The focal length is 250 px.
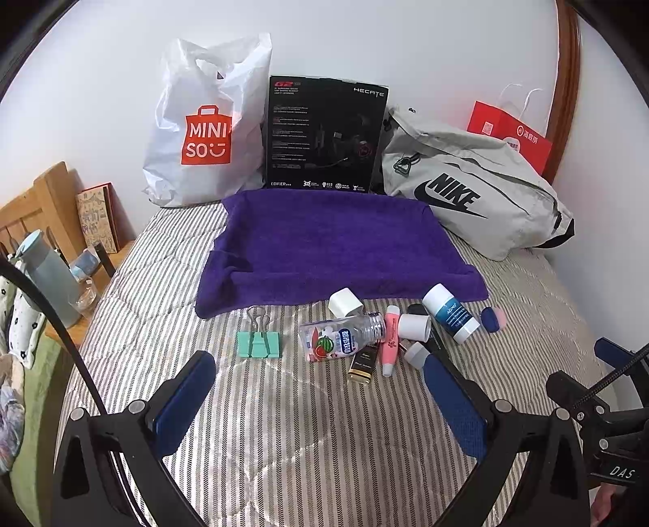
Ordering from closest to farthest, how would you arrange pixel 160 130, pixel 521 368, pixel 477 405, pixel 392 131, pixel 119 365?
pixel 477 405
pixel 119 365
pixel 521 368
pixel 160 130
pixel 392 131

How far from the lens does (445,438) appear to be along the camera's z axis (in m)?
0.18

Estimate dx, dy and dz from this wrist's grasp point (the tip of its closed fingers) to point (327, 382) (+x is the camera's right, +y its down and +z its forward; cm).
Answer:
(0.6, 6.2, 9.6)

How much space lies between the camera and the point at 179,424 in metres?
0.07

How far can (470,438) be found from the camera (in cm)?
6.0

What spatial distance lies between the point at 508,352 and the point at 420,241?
23.1 cm

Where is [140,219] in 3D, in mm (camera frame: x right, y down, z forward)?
(-540, -184, 587)

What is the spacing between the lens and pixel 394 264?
347mm

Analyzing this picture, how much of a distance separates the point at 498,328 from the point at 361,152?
38.3 cm

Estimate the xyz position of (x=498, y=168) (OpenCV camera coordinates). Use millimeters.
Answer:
(321, -205, 331)

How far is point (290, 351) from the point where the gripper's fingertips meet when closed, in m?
0.13

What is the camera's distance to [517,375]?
0.23m

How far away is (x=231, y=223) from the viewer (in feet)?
1.09

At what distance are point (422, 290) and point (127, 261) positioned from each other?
1.443ft

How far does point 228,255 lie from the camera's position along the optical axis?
0.887 feet

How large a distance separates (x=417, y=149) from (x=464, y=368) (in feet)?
1.29

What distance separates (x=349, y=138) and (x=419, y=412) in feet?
1.45

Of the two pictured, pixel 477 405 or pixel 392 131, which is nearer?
pixel 477 405

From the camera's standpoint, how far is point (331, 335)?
0.735ft

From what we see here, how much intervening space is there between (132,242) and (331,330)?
0.74 metres

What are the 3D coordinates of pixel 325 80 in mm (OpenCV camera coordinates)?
(7, -343, 323)

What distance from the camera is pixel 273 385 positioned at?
0.22 meters

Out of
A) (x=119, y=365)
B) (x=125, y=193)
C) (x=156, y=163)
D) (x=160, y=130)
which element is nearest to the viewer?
(x=119, y=365)

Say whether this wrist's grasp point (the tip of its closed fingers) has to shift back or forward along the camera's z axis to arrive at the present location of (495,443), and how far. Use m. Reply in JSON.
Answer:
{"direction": "back", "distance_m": 0.084}

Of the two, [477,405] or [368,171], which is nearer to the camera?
[477,405]

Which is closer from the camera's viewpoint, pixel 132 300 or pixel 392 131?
pixel 132 300

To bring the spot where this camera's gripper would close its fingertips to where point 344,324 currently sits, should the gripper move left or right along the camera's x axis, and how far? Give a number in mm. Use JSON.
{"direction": "right", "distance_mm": 22}
